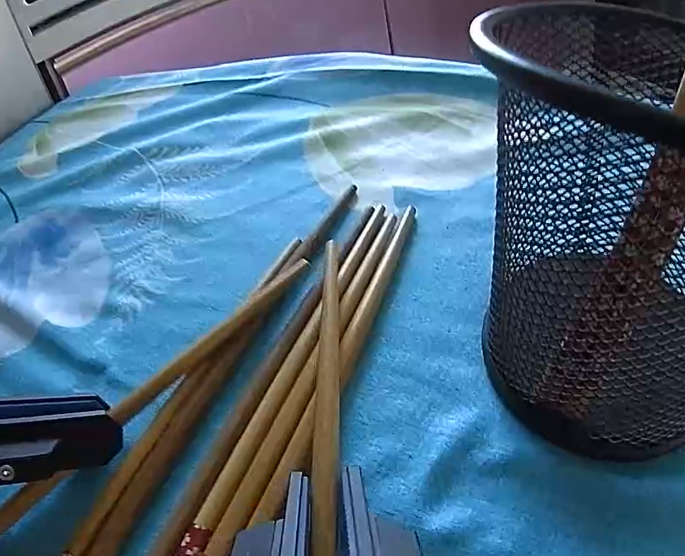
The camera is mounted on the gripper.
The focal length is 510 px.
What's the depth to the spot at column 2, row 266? Roughly 25.0 centimetres.
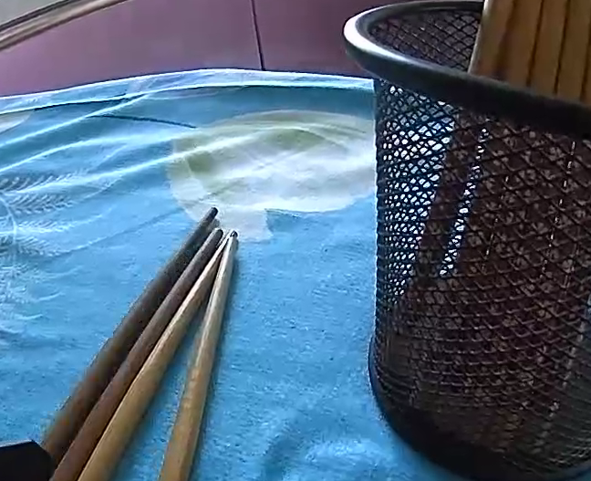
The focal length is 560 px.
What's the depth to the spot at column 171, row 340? Roughly 17.1 centimetres.
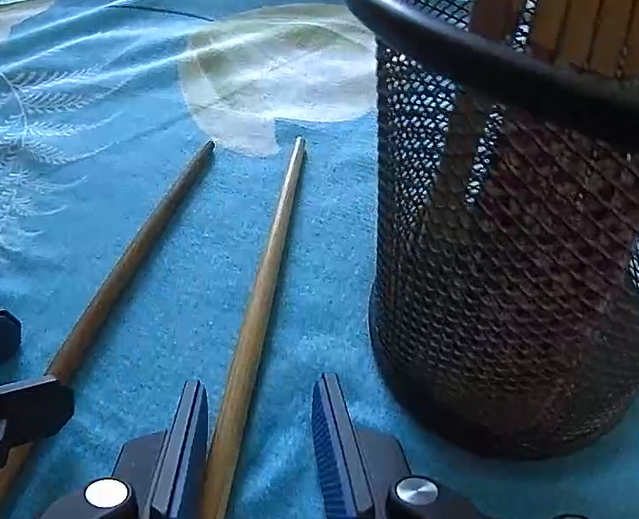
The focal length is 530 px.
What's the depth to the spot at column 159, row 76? Roughly 23.5 centimetres.
